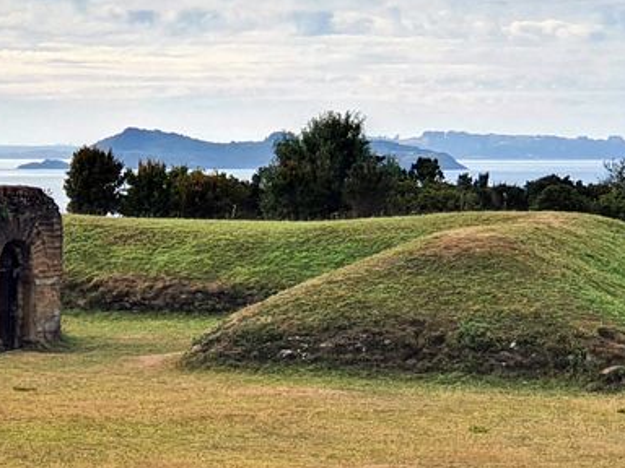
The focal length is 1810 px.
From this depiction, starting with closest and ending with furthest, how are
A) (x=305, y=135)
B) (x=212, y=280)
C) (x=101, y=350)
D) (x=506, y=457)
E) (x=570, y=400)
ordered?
(x=506, y=457), (x=570, y=400), (x=101, y=350), (x=212, y=280), (x=305, y=135)

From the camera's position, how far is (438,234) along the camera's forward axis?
30.7 meters

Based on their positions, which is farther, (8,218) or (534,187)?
(534,187)

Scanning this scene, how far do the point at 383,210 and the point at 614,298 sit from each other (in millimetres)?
27142

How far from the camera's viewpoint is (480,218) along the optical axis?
37.0 metres

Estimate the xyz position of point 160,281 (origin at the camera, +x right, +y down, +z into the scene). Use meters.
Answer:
(-2.98, 0.94, 35.43)

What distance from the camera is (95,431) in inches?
756

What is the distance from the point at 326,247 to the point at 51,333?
777 centimetres

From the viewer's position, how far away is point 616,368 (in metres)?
24.3

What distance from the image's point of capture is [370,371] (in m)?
25.1

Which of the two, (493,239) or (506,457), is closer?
(506,457)

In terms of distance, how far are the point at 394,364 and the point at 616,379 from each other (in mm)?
3027

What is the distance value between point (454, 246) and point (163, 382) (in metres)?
6.77

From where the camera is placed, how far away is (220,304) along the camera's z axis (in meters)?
34.4

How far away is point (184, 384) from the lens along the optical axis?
24.1m

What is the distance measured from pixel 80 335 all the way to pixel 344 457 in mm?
14356

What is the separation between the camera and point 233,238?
37511mm

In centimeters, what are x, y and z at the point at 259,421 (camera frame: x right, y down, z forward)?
(-59, 212, 2037)

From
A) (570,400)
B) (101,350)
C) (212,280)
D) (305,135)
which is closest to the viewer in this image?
(570,400)

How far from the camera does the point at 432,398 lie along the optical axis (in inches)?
902

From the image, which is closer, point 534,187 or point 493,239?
point 493,239

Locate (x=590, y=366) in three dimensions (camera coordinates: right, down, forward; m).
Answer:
(3.70, 1.78, 24.56)

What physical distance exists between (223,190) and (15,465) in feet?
130
